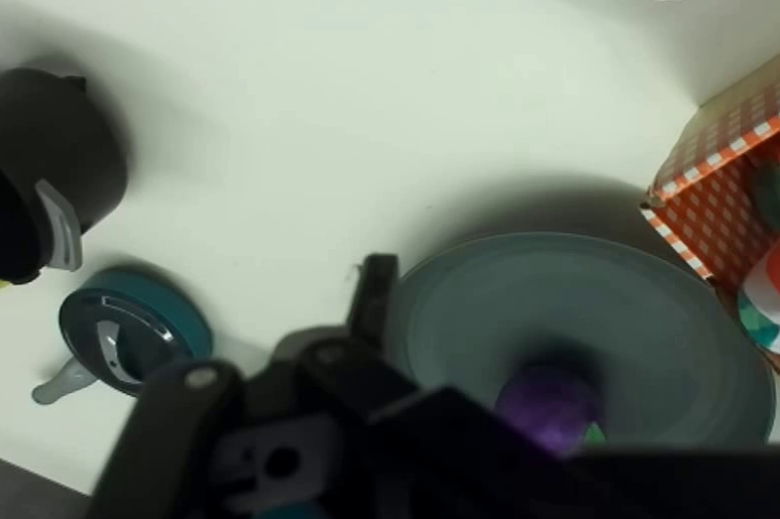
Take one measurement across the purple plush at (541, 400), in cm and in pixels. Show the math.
Real size ≈ 5.8 cm
Endpoints: (511, 379), (587, 431)
Size in pixels = √((587 − 511)² + (431 − 379)²) = 92 px
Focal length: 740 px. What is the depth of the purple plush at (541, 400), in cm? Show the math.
Depth = focal length × real size ÷ size in pixels = 740 × 5.8 ÷ 92 = 46.7 cm
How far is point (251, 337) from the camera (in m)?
0.571
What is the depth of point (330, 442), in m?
0.114
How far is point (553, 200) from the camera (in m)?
0.442
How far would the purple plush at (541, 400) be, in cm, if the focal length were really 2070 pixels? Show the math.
Depth = focal length × real size ÷ size in pixels = 2070 × 5.8 ÷ 92 = 130.5 cm
